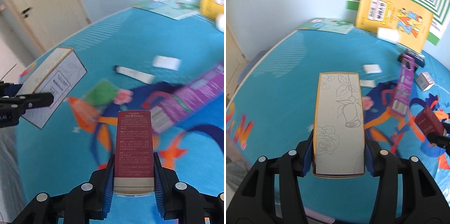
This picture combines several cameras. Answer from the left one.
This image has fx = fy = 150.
To pick up the dark red box at (134, 143), how wide is it across? That'd be about 28 millimeters.
Range to the long purple box at (200, 92)? 202 millimeters, roughly.
